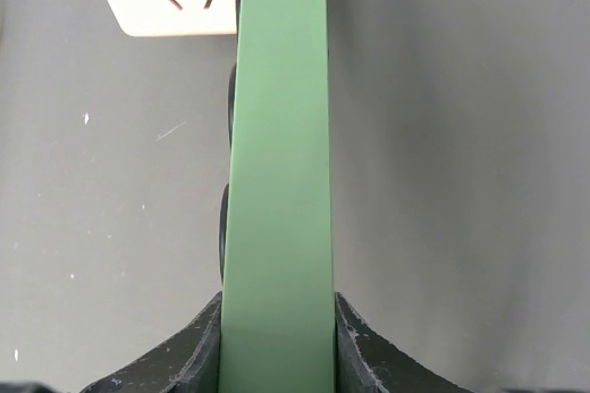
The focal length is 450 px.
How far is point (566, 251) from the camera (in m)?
0.18
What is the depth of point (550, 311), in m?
0.18
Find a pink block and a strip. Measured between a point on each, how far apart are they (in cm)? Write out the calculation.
Pink block: pixel (279, 237), depth ≈ 11.5 cm
Strip: pixel (281, 135), depth ≈ 12.5 cm
Gap across the image ≈ 2.9 cm
Depth gap = 12.5 − 11.5 = 1.0 cm
Total distance = √(gap across the image² + depth gap²) = √(2.9² + 1.0²) = 3.1 cm
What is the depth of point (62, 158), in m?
0.30
